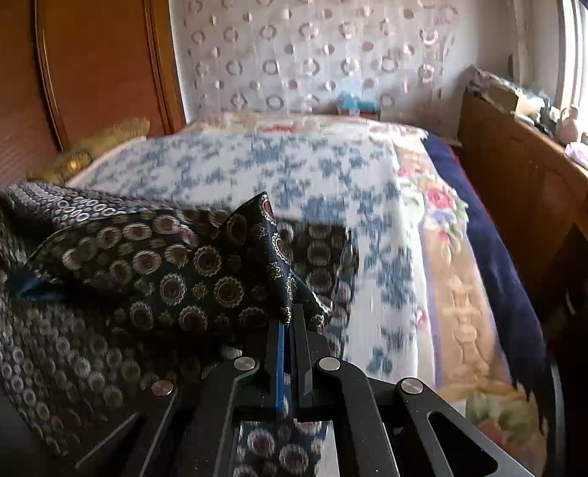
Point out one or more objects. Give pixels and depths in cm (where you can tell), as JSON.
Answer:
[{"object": "dark patterned garment", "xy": [184, 270], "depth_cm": 14.1}, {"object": "bed", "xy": [373, 193]}]

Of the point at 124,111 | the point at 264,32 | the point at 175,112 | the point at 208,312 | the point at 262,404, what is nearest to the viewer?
the point at 262,404

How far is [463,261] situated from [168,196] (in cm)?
59.7

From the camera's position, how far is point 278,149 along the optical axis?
37.8cm

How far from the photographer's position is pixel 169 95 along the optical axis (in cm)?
123.8

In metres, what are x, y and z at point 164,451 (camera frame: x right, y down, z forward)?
(-0.031, 0.051, 0.043)

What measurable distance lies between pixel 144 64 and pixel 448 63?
2.026m

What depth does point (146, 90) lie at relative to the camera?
3.444ft

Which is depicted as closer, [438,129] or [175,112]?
[175,112]

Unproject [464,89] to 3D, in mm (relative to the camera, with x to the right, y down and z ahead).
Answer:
(1337, -1172, 1528)

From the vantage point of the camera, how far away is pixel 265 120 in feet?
4.449

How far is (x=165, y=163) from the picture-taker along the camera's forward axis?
0.374 m

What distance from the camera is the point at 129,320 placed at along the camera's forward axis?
0.454ft

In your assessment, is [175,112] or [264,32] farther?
[264,32]

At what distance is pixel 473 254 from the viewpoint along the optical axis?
53.9 centimetres

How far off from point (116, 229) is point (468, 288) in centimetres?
58.9

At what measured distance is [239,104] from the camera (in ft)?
6.647
